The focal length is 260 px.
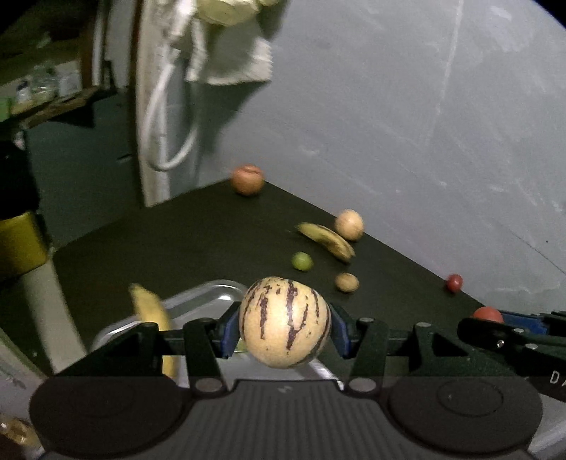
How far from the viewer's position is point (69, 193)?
0.758m

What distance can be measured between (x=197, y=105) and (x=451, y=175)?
615 millimetres

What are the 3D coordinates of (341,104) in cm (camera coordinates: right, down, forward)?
(9.7, -25.1, 41.3)

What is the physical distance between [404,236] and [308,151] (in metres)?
0.248

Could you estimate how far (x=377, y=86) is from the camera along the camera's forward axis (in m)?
0.359

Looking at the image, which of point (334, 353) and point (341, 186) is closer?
point (334, 353)

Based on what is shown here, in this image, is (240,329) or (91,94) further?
(91,94)

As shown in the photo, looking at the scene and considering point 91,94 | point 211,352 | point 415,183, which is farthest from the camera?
point 91,94

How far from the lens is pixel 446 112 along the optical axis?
311 millimetres

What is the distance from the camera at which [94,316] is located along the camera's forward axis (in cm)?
25.5

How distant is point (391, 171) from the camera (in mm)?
417

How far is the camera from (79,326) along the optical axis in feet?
0.780

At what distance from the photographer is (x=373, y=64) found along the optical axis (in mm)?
343

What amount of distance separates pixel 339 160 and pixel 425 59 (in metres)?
0.251

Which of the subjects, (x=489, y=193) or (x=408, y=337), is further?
(x=489, y=193)

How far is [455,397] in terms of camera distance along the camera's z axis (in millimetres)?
45

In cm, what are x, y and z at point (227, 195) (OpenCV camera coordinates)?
(-12.1, -10.0, 52.0)

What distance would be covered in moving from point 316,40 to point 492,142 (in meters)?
0.349

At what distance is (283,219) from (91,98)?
0.893 m

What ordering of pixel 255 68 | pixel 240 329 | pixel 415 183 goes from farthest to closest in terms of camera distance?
pixel 255 68 → pixel 415 183 → pixel 240 329

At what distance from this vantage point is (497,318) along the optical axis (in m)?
0.130

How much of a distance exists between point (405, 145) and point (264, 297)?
0.377m

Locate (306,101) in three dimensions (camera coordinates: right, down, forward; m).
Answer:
(0.038, -0.276, 0.451)
